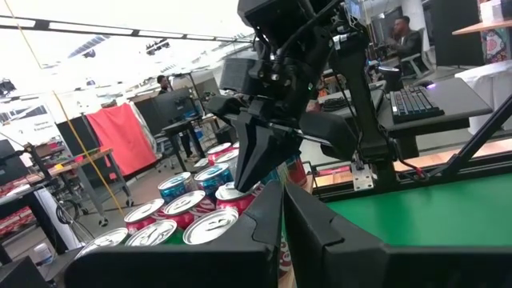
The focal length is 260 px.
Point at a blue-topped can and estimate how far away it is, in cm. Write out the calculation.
Location: (178, 185)
Edge pixels: (160, 194), (192, 179)
Size in the image = √((192 − 160)² + (194 − 179)²) = 35 px
Actual size ≈ 4.9 cm
Distance from the camera = focal length × actual size / size in the image = 260 × 4.9 / 35 = 36.4 cm
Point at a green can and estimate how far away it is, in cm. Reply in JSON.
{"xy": [162, 233], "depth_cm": 25.3}
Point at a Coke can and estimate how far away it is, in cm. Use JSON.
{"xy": [139, 218], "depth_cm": 32.1}
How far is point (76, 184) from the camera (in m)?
3.573
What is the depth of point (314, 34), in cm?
28.8
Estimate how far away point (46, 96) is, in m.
4.405
